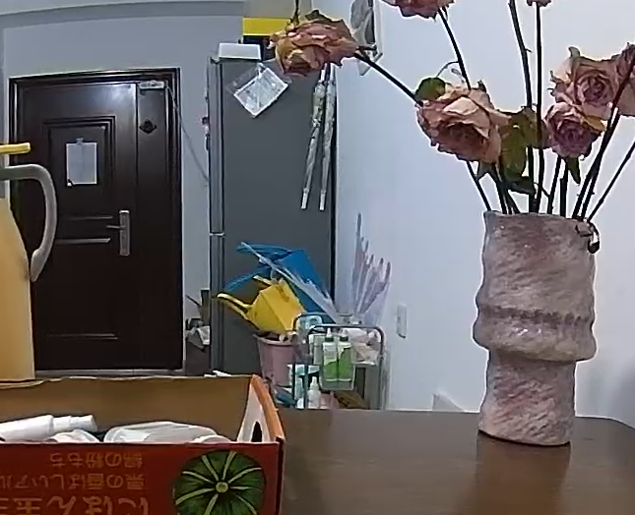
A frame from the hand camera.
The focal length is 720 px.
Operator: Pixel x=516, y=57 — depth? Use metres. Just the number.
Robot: 1.33
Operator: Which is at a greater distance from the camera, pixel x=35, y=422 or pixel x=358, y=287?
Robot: pixel x=358, y=287
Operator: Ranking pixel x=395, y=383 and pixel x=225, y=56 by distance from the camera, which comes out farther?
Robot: pixel x=225, y=56
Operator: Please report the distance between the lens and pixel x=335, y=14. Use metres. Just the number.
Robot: 3.16
